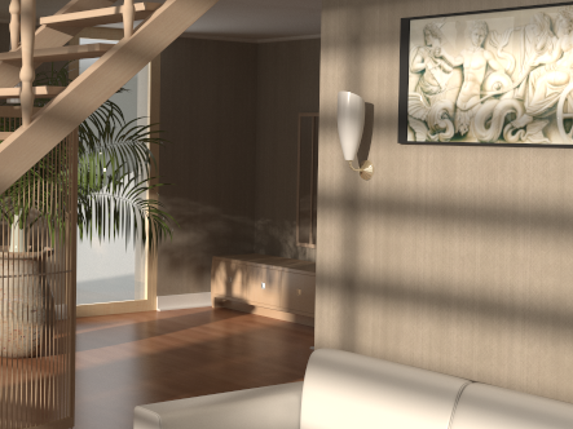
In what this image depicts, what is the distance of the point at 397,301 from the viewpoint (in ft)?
15.0

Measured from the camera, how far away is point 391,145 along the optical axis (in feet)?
15.0

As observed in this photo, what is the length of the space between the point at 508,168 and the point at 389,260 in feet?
2.26

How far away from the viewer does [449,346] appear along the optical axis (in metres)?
4.37

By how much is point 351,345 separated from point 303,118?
212 inches

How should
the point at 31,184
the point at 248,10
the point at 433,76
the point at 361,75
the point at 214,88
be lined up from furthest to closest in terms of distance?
the point at 214,88, the point at 248,10, the point at 31,184, the point at 361,75, the point at 433,76

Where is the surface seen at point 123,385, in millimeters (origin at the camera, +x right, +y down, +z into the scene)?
(-987, 1036, 6924)

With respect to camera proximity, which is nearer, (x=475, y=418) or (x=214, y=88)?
(x=475, y=418)

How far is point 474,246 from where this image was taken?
4.26 m

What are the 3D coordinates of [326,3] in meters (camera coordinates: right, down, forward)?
(0.17, -0.89, 4.83)

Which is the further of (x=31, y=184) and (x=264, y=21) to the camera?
(x=264, y=21)

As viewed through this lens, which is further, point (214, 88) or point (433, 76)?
point (214, 88)

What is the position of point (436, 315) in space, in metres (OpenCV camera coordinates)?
(0.57, 0.38, 4.42)

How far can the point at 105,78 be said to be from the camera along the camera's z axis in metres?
4.19

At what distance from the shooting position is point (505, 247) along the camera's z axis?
164 inches

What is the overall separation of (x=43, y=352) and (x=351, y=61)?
404cm

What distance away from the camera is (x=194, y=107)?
1003cm

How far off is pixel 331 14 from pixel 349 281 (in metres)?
1.11

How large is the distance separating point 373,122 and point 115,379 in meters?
3.16

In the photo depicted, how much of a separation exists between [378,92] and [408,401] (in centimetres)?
132

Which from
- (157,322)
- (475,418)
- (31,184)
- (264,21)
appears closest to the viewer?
(475,418)

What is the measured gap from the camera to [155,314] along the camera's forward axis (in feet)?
31.7

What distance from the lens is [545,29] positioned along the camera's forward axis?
3.98 metres
